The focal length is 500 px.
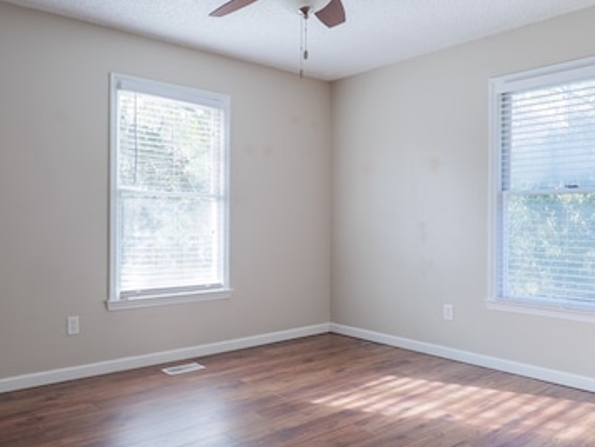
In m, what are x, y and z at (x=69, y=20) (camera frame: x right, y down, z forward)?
(-1.66, -1.47, 3.44)

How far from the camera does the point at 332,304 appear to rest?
5358 millimetres

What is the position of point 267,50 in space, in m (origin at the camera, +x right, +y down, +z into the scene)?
(-0.28, -1.49, 4.31)

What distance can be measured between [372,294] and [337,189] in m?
1.14

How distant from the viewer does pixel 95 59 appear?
3.58 m

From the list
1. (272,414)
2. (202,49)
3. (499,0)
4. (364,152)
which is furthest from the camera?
(364,152)

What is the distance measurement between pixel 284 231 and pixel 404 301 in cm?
128

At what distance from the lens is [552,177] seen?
387cm

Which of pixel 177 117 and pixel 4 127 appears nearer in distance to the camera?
pixel 4 127

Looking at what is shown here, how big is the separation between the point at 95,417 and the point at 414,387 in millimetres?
2138

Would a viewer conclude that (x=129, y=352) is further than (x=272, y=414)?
Yes

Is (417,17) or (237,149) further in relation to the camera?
(237,149)

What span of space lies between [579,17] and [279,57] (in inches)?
88.1

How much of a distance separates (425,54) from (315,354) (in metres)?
2.80

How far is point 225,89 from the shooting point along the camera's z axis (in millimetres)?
4415

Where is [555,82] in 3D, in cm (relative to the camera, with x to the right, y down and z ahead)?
(181, -100, 383)

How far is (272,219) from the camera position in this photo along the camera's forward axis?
480 cm

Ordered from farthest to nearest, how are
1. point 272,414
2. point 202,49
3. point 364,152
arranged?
1. point 364,152
2. point 202,49
3. point 272,414

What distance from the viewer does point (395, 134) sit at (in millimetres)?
4803

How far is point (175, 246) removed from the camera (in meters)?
4.09

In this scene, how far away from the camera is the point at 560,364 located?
12.6 feet

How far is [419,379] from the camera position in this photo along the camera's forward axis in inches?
150

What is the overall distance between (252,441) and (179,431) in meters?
0.42
